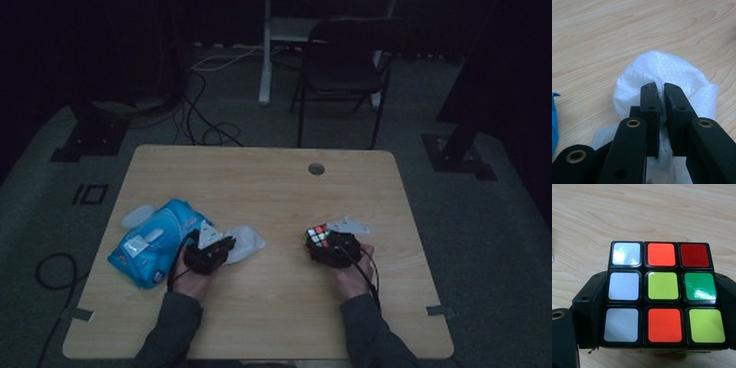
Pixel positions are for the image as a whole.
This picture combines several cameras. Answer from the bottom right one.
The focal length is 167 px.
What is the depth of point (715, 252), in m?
0.176
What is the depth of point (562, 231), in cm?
20.9
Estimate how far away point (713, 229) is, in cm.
19.6
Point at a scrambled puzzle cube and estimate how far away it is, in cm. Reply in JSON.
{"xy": [662, 291], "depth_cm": 8.7}
